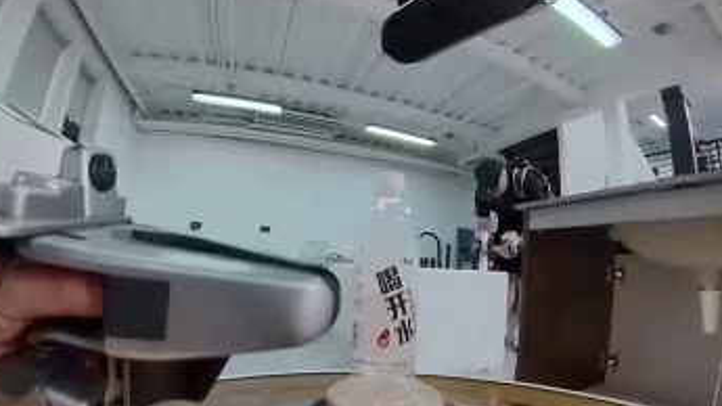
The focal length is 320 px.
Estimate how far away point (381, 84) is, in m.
4.02
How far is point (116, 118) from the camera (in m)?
3.46
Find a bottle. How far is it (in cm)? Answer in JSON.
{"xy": [386, 252], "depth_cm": 28.0}
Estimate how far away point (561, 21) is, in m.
2.44
